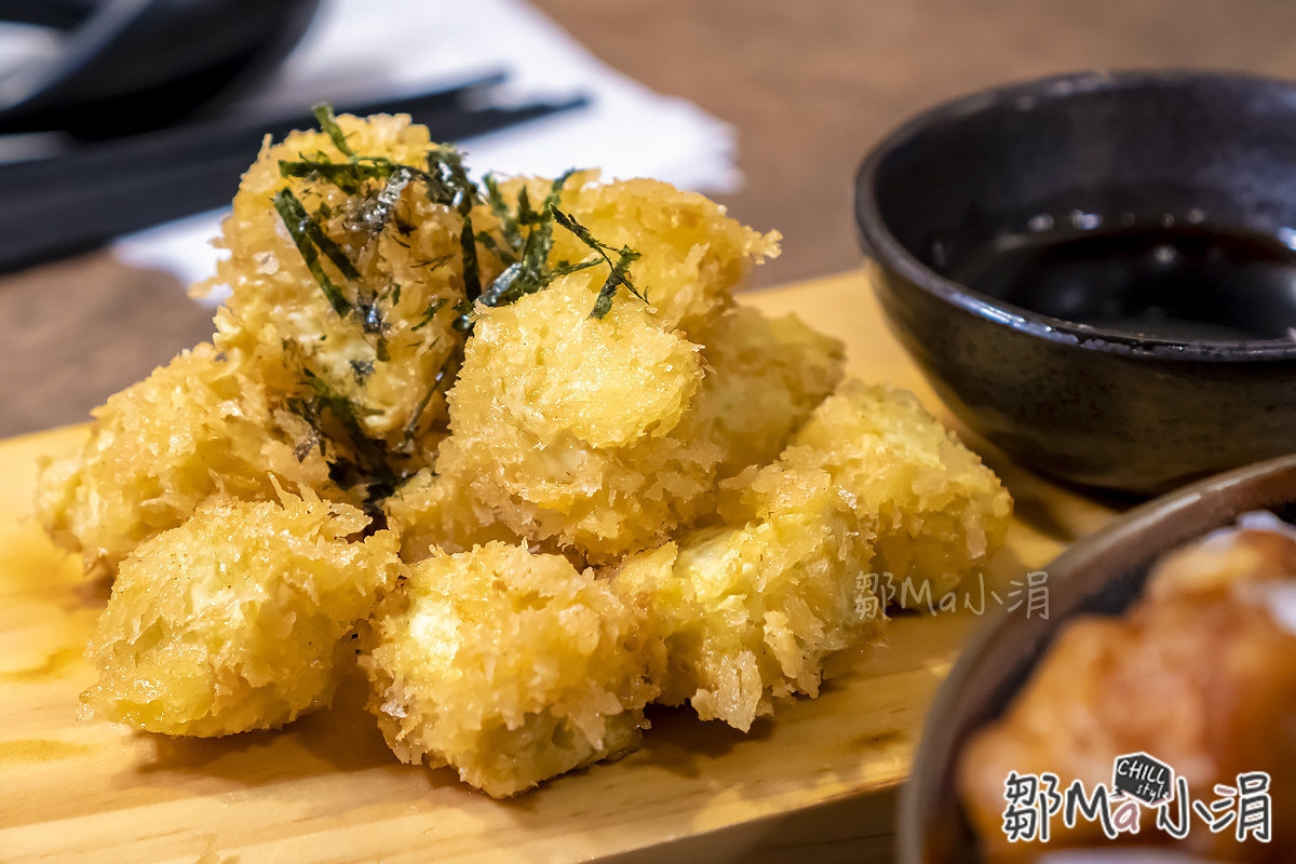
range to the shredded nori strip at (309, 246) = 0.212 m
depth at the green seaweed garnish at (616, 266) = 0.204 m
